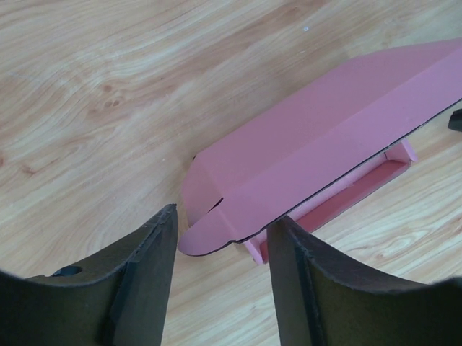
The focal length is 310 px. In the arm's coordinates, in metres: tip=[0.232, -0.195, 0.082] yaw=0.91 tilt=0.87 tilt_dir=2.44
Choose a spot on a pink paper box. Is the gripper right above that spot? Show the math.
Pink paper box: pixel (309, 158)
Going straight down, the gripper lands at: (221, 212)
Gap right in the picture ≈ 0.030 m
Gap up in the picture ≈ 0.025 m
Picture right, in the arm's axes = (cos(yaw), sin(yaw)) = (cos(0.91), sin(0.91)) = (0.614, 0.790)
Picture up, in the arm's axes = (-sin(yaw), cos(yaw)) = (-0.790, 0.614)
Move = gap right × picture right + gap up × picture up = 0.030 × (0.614, 0.790) + 0.025 × (-0.790, 0.614) = (-0.001, 0.039) m
Target = tip + move = (0.232, -0.195) + (-0.001, 0.039) = (0.231, -0.156) m
Distance to move = √((-0.001)² + 0.039²) = 0.039 m
Lined up (within 0.02 m)? 0.039 ≥ 0.02, so no
